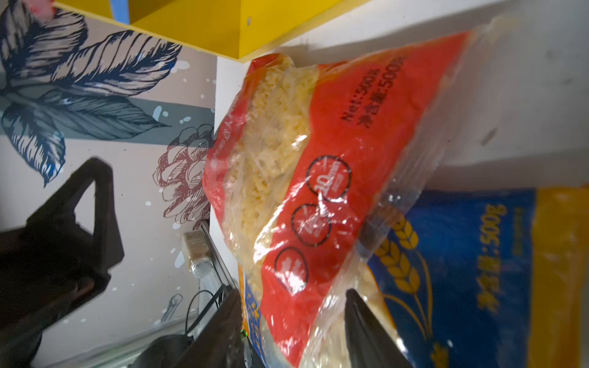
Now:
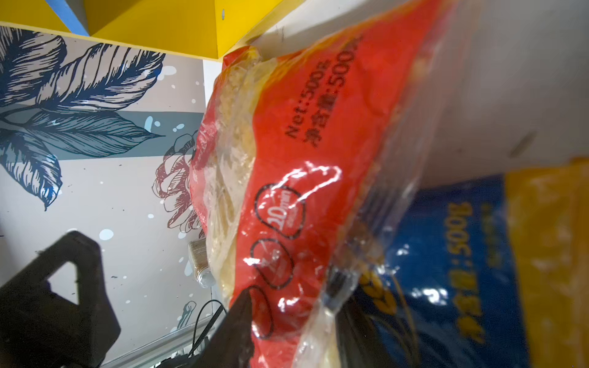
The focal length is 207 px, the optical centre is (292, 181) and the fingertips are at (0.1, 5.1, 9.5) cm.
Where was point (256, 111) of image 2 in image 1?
[312, 101]
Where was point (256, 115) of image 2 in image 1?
[312, 104]
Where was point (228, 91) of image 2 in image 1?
[263, 88]
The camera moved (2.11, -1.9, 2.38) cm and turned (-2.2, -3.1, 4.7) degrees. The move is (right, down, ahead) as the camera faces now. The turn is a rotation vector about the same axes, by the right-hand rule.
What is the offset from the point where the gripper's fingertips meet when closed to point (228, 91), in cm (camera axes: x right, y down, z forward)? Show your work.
Same point in image 1: (263, 88)
Lens distortion: small
Corrected for the turn = (263, 88) rotated by (2.2, 3.1, -4.7) degrees = (266, 81)
Shift in x = 266 - 228 = 38 px
Pixels from centre = 266 - 292 = -26 px
Depth = (focal length × move right - pixels from centre × move ahead) / shift = (207 × 2.11 - (-26) × 2.38) / 38 = (436.77 - (-61.88)) / 38 = 498.65 / 38 = 13.1 cm
Right of the camera ≈ -4.1 cm
Down from the camera ≈ -5.3 cm
Offset = (right, down, depth) - fingertips = (-4.1, -5.3, 13.1) - (0.1, 5.1, 9.5) = (-4.2, -10.4, 3.6) cm
Between the fingers? no
